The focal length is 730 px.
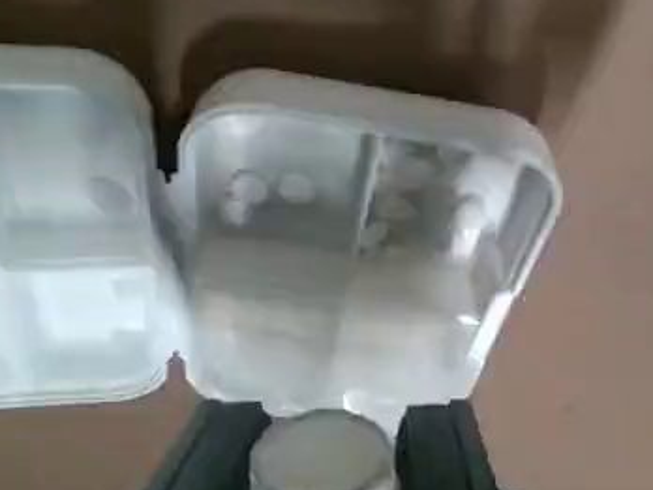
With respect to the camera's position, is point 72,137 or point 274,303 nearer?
point 72,137

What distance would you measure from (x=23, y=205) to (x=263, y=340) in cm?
6.6

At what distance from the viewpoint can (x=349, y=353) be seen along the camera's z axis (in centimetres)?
18.7

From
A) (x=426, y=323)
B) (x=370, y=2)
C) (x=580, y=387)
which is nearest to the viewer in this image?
(x=370, y=2)

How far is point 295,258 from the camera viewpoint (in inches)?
6.52

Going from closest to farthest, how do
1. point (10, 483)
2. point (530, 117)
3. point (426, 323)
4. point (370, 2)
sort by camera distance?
point (370, 2), point (530, 117), point (426, 323), point (10, 483)

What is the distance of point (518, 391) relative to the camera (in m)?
0.240

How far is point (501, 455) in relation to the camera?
277mm

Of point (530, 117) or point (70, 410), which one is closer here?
point (530, 117)

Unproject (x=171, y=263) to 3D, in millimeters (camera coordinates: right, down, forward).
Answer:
(-34, 4, 167)

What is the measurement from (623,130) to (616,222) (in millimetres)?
31

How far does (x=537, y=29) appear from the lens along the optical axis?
0.134 meters

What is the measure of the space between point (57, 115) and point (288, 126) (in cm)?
4.1

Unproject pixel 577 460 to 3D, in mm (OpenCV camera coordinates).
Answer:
(98, 84, 281)

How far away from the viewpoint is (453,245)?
0.159 m

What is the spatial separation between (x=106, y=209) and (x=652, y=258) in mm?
136

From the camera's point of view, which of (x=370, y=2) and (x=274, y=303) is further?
(x=274, y=303)

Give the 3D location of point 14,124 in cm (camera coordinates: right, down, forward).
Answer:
(-5.6, -2.2, 13.3)

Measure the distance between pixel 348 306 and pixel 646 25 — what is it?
0.090 metres

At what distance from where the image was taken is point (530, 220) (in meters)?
0.144

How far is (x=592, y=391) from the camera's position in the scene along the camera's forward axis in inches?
9.44

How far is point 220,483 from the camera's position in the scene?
11.7 cm
